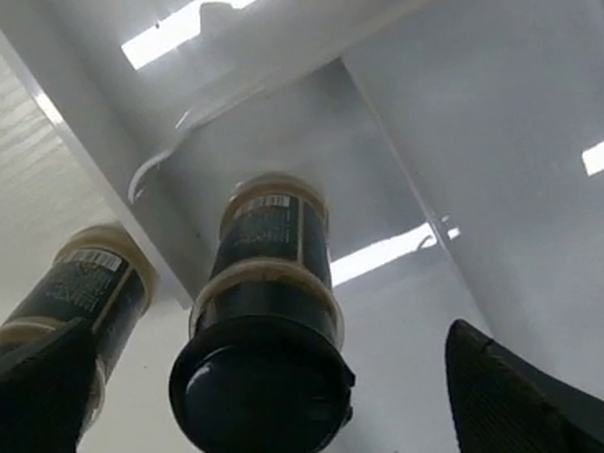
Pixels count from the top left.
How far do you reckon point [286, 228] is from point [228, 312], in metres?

0.052 metres.

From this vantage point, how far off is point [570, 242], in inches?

9.4 inches.

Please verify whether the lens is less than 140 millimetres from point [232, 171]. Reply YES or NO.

NO.

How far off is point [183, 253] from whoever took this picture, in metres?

0.219 metres.

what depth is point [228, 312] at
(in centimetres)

14.2 centimetres.

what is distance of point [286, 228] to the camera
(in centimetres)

19.0 centimetres.

